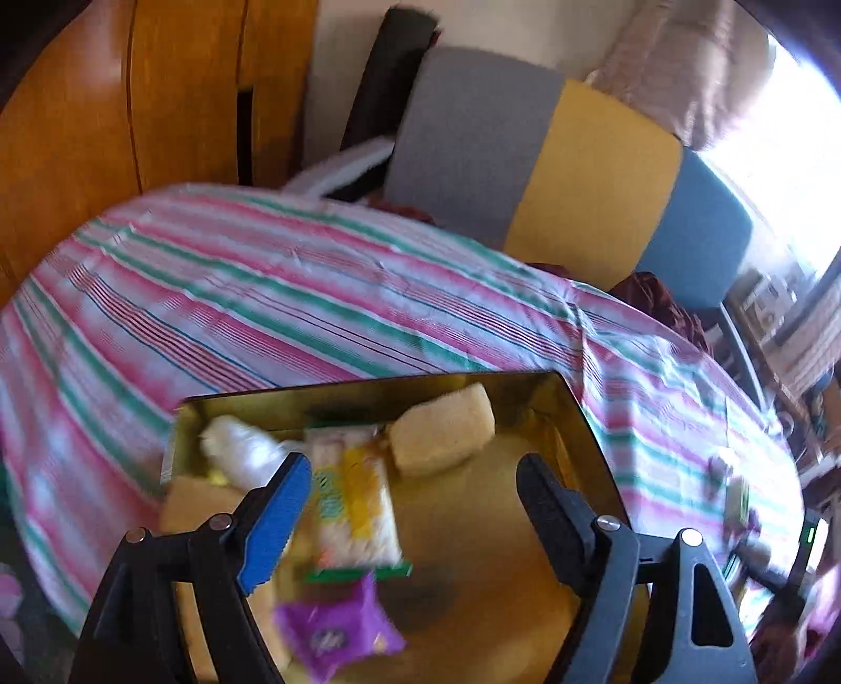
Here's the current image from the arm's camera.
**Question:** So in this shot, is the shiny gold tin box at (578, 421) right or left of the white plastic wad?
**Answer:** right

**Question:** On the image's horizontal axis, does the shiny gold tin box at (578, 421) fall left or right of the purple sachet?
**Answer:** right

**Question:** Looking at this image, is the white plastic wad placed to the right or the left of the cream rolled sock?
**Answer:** left

